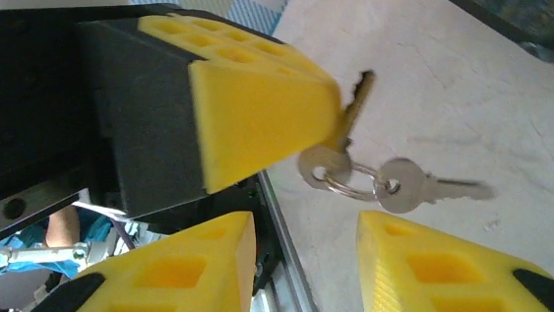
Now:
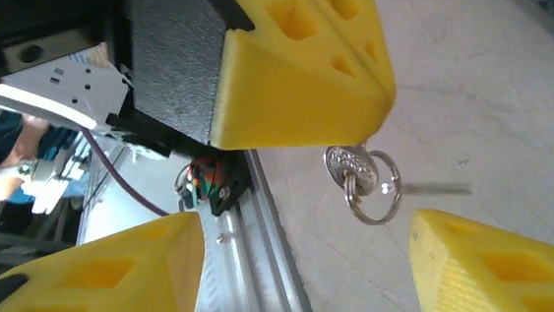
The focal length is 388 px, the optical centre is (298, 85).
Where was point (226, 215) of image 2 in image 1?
[261, 294]
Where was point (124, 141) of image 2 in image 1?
[149, 227]
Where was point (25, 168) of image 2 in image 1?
[79, 253]
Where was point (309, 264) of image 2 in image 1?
out of view
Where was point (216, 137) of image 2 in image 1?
moved
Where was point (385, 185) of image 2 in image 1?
hidden
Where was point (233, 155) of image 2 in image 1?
[262, 226]
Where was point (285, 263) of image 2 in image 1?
out of view
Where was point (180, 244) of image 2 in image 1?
on the gripper
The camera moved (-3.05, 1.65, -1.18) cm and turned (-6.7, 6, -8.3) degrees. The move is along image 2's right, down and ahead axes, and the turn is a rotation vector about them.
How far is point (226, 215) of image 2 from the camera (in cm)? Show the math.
Same point in image 1: (261, 294)
Lens distortion: small
Without the rotation = (261, 294) rotated by (6.7, -6, 8.3) degrees = (197, 232)
Disparity in x = 197 - 226 = -29 px
Pixels from centre = 197 - 298 = -101 px
Depth = (focal length · move right - pixels from centre · move ahead) / disparity = (388 · (-3.05) - (-101) · (-1.18)) / (-29) = (-1183.4 - 119.18) / (-29) = -1302.58 / (-29) = 44.9 cm
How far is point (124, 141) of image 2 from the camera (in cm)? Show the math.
Same point in image 1: (149, 227)
Lens distortion: small
Without the rotation = (149, 227) rotated by (6.7, -6, 8.3) degrees = (90, 157)
Disparity in x = 90 - 124 = -34 px
Pixels from centre = 90 - 298 = -208 px
Depth = (focal length · move right - pixels from centre · move ahead) / disparity = (388 · (-3.05) - (-208) · (-1.18)) / (-34) = (-1183.4 - 245.44) / (-34) = -1428.84 / (-34) = 42.0 cm
